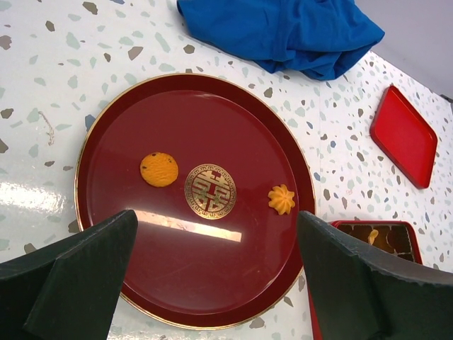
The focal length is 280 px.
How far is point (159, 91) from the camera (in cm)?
34.7
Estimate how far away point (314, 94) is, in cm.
50.2
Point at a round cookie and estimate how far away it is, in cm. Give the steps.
Pixel: (158, 166)
Endpoints: (140, 169), (178, 169)
Apparent span = 178 - 140 = 38 px
True span: about 4.2 cm
Distance from the camera = focal length * true span / apparent span = 280 * 4.2 / 38 = 30.9 cm
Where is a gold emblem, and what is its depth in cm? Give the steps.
Pixel: (209, 188)
Endpoints: (210, 164), (210, 219)
Apparent span = 219 - 164 = 55 px
True span: about 6.9 cm
Distance from the camera = focal length * true span / apparent span = 280 * 6.9 / 55 = 35.1 cm
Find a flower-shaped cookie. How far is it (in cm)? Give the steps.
Pixel: (280, 196)
Endpoints: (271, 191), (291, 207)
Apparent span = sqrt((291 - 271)^2 + (207 - 191)^2) = 26 px
True span: about 3.6 cm
Distance from the camera = focal length * true span / apparent span = 280 * 3.6 / 26 = 38.8 cm
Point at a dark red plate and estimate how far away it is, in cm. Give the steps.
Pixel: (216, 258)
Endpoints: (131, 89), (264, 310)
Apparent span = sqrt((264 - 131)^2 + (310 - 89)^2) = 258 px
True span: about 29.4 cm
Distance from the camera = focal length * true span / apparent span = 280 * 29.4 / 258 = 31.9 cm
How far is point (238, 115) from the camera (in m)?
0.400
